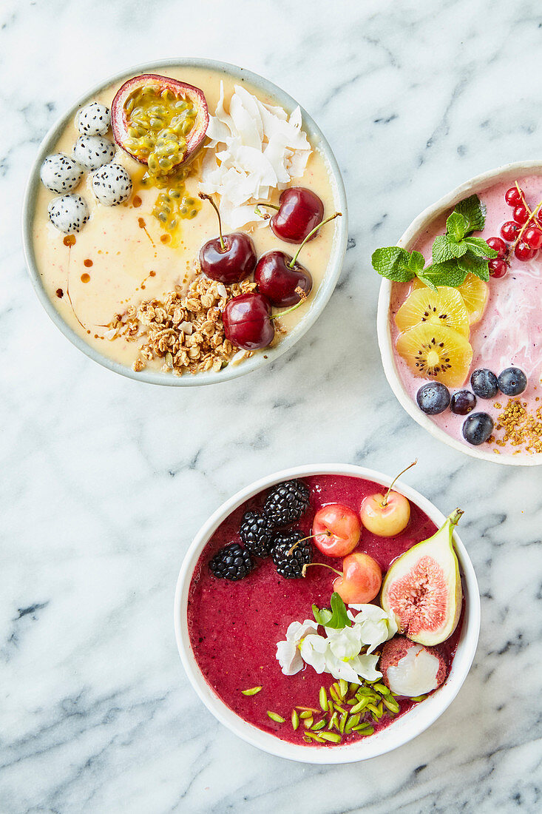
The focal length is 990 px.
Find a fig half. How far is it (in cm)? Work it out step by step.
Pixel: (426, 587)
Opposite edges: (415, 641), (456, 509)
Size in the image = √((456 - 415)² + (641 - 509)²) = 138 px
Physical size ≈ 6.7 cm
Distance from the camera = focal length · physical size / size in the image = 990 · 6.7 / 138 = 48.1 cm
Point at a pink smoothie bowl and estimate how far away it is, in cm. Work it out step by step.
Pixel: (398, 725)
Opposite edges: (191, 547), (444, 708)
Size in the image = √((444 - 191)² + (708 - 547)²) = 300 px
Physical size ≈ 14.7 cm
Distance from the camera = focal length · physical size / size in the image = 990 · 14.7 / 300 = 48.5 cm
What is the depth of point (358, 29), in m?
0.520
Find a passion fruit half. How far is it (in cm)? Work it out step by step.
Pixel: (160, 121)
Opposite edges: (123, 83), (193, 157)
Size in the image = √((193 - 123)² + (157 - 83)²) = 102 px
Physical size ≈ 4.7 cm
Distance from the camera = focal length · physical size / size in the image = 990 · 4.7 / 102 = 45.6 cm
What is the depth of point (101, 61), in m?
0.522
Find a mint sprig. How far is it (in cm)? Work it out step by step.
Pixel: (444, 252)
Opposite edges: (381, 275), (483, 226)
Size in the image = √((483 - 381)² + (275 - 226)²) = 113 px
Physical size ≈ 5.4 cm
Distance from the camera = focal length · physical size / size in the image = 990 · 5.4 / 113 = 47.3 cm
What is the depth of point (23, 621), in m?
0.545
